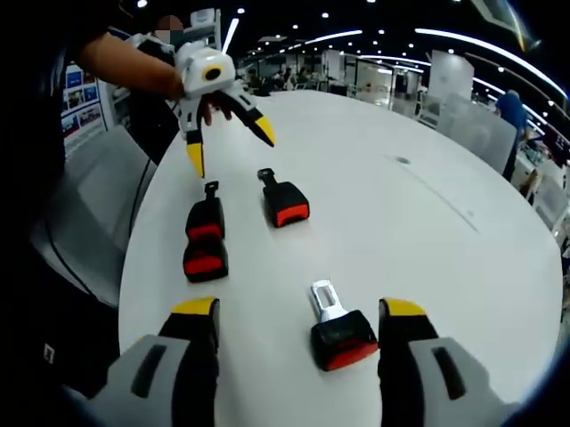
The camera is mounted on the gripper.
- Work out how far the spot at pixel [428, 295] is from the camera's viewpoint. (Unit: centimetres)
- Depth: 16.2 cm.
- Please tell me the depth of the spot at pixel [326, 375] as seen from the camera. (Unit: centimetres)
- Close to 11.9 cm.
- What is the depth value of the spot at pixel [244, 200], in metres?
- Roughly 0.293 m from the viewpoint.
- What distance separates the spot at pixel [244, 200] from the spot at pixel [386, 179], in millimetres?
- approx 266 mm
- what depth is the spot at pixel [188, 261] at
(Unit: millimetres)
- It's about 176 mm away.
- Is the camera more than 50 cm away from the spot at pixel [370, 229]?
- nope
